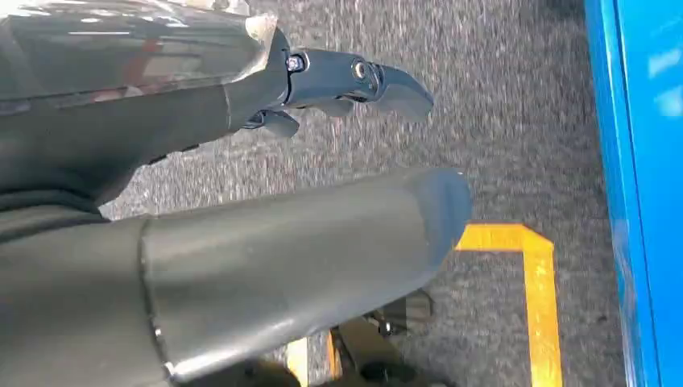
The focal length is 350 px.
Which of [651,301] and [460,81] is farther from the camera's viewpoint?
[460,81]

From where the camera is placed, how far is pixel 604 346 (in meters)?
0.517

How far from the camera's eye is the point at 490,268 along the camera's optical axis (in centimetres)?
57.0

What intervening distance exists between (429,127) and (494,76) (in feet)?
0.447

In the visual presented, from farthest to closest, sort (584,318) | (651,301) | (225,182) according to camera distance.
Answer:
(225,182), (584,318), (651,301)

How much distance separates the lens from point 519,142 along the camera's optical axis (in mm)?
572

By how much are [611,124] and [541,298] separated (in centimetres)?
31.7

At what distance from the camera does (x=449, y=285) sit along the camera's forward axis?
0.587 metres

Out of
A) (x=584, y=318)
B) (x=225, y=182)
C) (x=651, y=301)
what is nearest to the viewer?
(x=651, y=301)

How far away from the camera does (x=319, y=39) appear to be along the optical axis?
691 mm

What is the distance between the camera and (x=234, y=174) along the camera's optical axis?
724mm

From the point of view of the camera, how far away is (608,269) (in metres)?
0.523

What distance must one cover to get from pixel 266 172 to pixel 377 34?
0.340 meters

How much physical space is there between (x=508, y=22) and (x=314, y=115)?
375mm

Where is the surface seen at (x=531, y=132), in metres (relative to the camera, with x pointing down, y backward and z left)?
(-0.103, -0.568, -0.311)

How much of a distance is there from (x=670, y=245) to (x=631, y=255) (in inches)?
1.17

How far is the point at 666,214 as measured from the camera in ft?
1.009

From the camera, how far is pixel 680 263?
0.992 feet

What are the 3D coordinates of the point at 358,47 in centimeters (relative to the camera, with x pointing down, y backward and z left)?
(-28.2, -66.5, -3.5)

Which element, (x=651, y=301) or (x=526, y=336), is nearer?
(x=651, y=301)

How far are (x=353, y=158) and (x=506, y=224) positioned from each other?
0.931ft

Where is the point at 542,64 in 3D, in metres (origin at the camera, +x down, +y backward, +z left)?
(-0.215, -0.570, -0.332)
